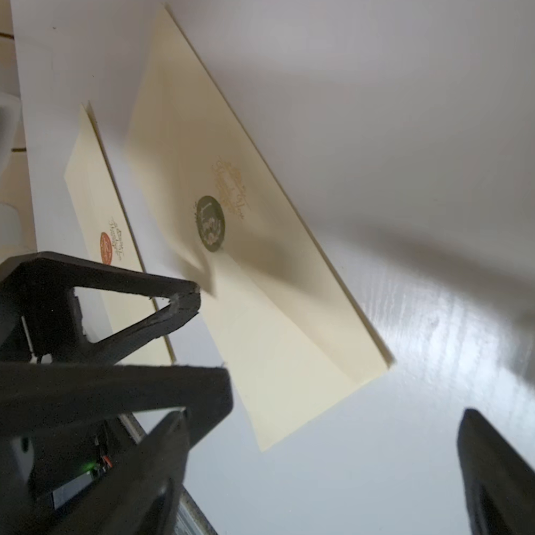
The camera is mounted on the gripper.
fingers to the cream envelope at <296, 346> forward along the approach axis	6.6 centimeters.
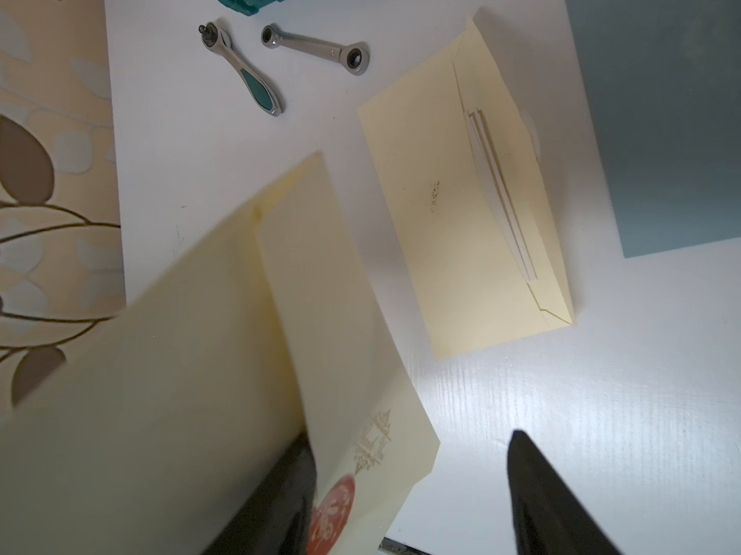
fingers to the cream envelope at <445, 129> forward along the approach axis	22.8 centimeters.
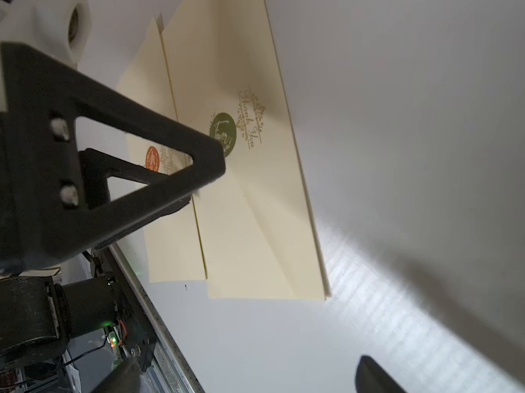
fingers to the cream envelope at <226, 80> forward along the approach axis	13.7 centimeters.
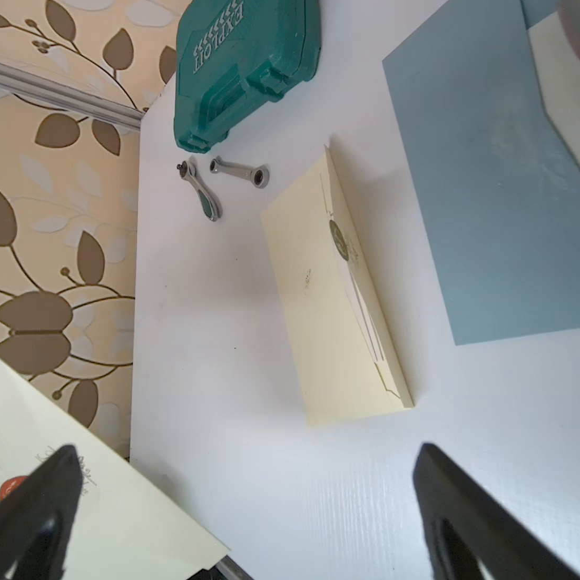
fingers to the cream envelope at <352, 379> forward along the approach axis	16.3 centimeters.
